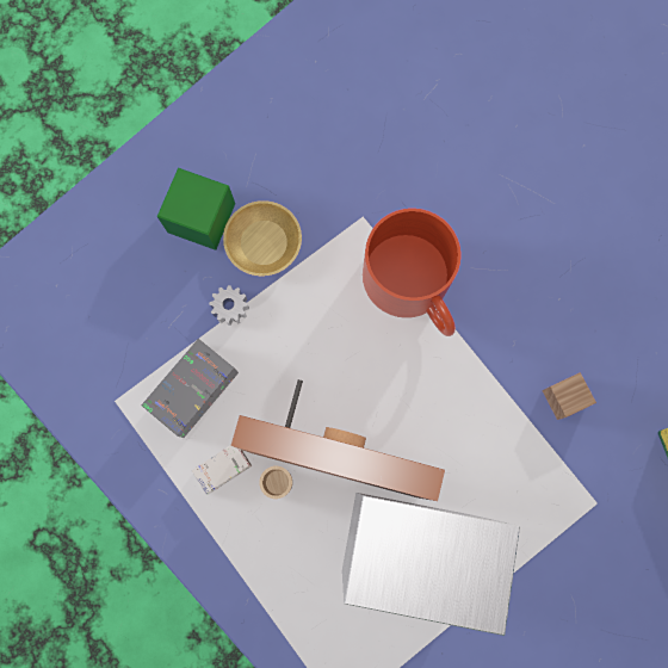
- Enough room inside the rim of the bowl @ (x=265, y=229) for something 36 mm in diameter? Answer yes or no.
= Yes
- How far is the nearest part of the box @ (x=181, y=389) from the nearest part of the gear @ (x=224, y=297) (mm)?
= 27
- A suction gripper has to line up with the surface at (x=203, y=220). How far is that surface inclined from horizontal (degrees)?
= 0
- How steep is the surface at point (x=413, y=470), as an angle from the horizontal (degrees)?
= 0
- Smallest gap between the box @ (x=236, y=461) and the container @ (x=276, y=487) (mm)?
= 16
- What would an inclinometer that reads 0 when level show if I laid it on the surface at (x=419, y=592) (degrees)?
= 0
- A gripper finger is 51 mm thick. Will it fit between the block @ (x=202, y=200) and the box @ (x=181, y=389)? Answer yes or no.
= Yes
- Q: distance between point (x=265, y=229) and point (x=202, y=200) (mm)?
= 78
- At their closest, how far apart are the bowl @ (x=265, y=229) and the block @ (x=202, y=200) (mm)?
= 4
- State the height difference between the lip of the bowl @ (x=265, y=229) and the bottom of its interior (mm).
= 15
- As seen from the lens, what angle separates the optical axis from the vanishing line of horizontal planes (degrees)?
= 79
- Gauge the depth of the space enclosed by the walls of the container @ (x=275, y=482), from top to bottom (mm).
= 29
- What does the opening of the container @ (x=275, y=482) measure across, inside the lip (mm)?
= 25
